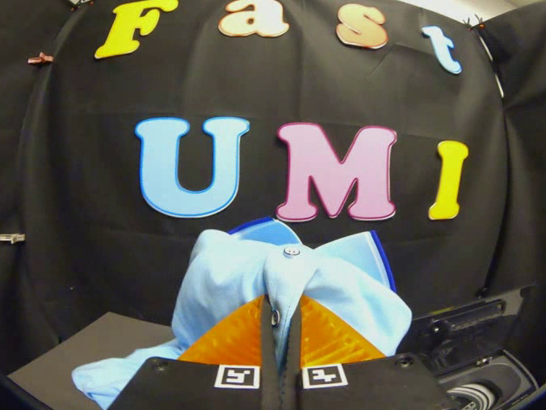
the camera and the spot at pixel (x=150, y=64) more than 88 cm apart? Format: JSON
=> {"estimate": false}
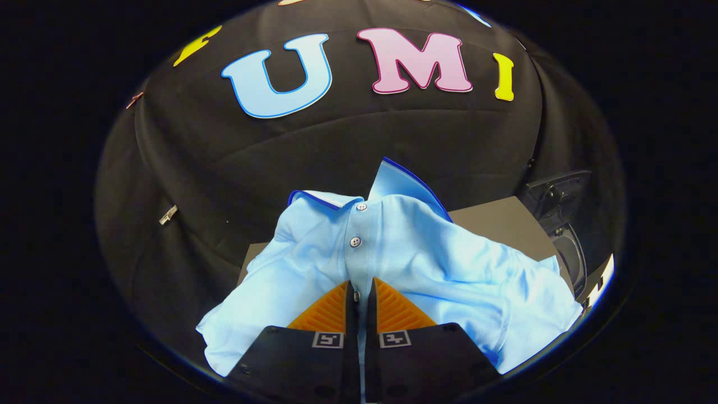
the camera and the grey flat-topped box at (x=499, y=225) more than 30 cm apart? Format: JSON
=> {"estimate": false}
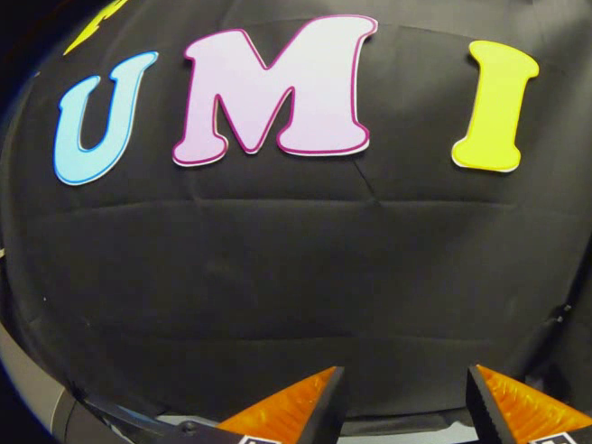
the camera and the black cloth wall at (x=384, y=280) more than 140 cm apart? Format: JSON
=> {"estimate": false}
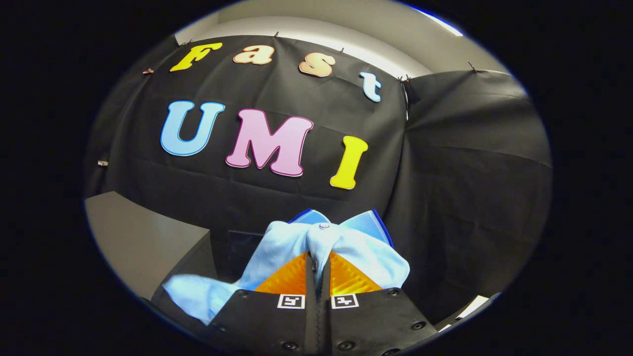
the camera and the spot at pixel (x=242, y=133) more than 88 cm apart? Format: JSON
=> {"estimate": false}
